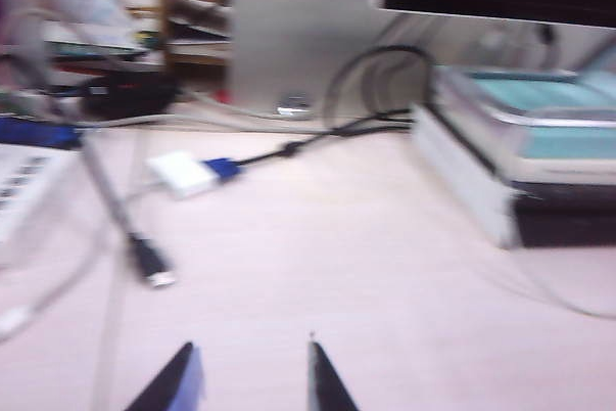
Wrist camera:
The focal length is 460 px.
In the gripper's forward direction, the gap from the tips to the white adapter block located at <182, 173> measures 12.4 in.
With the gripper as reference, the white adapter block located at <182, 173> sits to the left.
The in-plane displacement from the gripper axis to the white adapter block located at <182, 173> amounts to 4.1 in left and 5.5 in down.
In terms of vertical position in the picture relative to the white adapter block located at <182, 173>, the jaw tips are further down.
